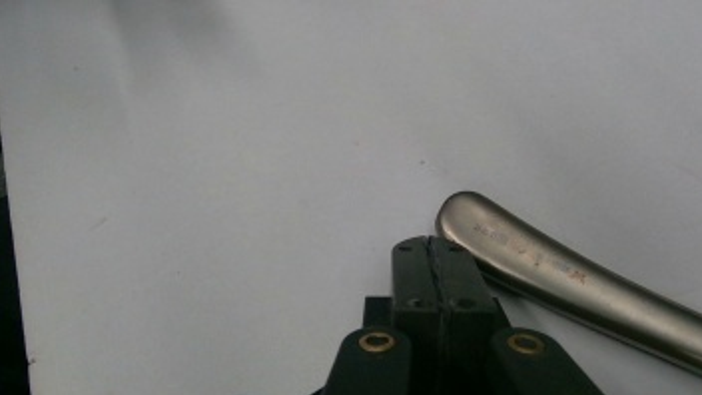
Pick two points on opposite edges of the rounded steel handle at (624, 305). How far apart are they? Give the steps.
True span: about 1.3 cm
Endpoints: (609, 336), (635, 284)
Span in pixels = sqrt((635 - 609)^2 + (336 - 284)^2) = 58 px
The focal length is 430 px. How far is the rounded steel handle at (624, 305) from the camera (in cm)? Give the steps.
Depth = focal length * true span / span in pixels = 430 * 1.3 / 58 = 9.6 cm
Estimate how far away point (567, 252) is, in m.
0.104
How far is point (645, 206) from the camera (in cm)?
10.7
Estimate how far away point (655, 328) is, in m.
0.095
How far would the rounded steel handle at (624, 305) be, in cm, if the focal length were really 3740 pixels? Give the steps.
Depth = focal length * true span / span in pixels = 3740 * 1.3 / 58 = 83.8 cm
